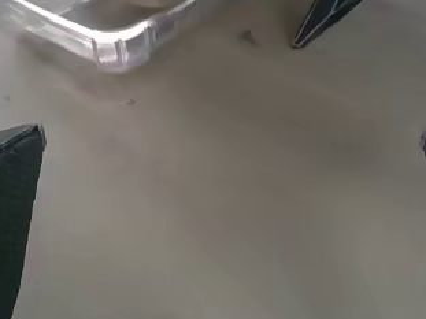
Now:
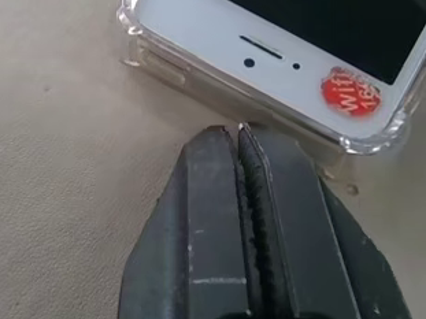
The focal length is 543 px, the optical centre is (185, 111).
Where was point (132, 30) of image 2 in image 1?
[8, 1]
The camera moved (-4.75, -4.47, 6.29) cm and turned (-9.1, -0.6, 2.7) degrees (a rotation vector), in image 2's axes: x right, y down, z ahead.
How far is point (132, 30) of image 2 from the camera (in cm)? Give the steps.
Match in image 1: (8, 1)
Lens distortion: small
Without the rotation = (8, 1) rotated by (9.1, 0.6, -2.7) degrees = (-1, -83)
Shift in x = -1 − 132 = -133 px
Pixels from centre = -1 − 185 = -186 px
Depth = (focal length × move right − pixels from centre × move ahead) / shift = (543 × (-4.75) − (-186) × 6.29) / (-133) = (-2579.25 − (-1169.94)) / (-133) = -1409.31 / (-133) = 10.6 cm
